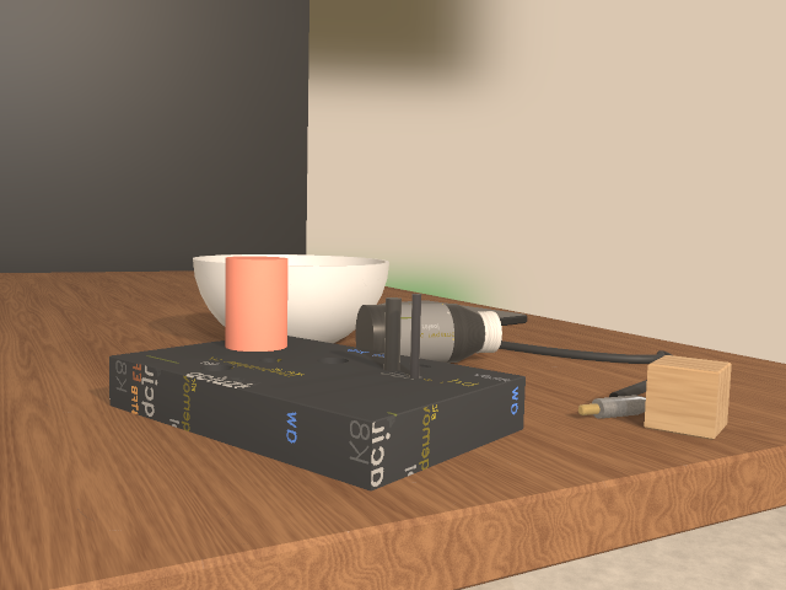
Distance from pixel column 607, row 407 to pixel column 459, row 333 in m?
0.145 metres.
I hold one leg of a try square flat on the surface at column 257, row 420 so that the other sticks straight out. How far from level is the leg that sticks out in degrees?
0 degrees.
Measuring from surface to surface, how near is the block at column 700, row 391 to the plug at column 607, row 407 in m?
0.005 metres.
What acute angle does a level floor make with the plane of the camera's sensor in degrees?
84 degrees.
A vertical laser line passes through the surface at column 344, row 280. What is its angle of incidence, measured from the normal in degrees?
81 degrees.
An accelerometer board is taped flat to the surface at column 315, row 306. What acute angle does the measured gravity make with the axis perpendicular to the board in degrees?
64 degrees.
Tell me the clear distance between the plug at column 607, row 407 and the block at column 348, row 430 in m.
0.038 metres.
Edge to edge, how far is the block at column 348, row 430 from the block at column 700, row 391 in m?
0.062 metres.
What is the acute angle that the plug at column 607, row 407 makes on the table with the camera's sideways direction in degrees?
23 degrees.
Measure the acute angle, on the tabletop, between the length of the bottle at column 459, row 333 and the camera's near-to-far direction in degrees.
70 degrees.
